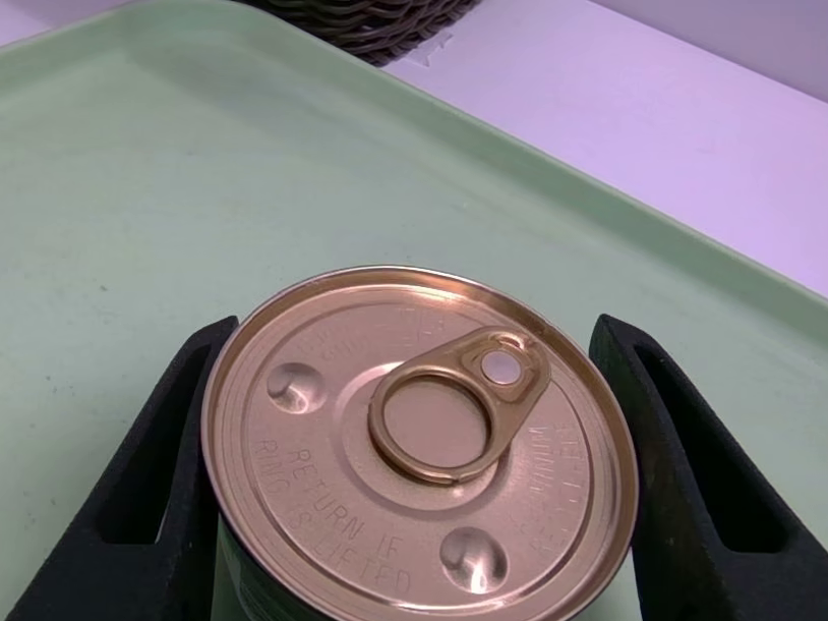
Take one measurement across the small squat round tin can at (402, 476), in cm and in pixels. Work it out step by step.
Physical size ~ 5.9 cm
Endpoints: (222, 513), (626, 430)
Size in the image = sqrt((626 - 222)**2 + (513 - 430)**2) = 412 px
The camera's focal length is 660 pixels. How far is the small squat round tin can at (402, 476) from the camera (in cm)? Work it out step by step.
Depth = focal length * physical size / size in the image = 660 * 5.9 / 412 = 9.5 cm
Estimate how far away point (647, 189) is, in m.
0.217
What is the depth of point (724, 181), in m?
0.228
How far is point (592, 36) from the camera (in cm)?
28.9
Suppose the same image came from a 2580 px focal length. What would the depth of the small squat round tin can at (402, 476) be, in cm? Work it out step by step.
Depth = focal length * physical size / size in the image = 2580 * 5.9 / 412 = 36.9 cm
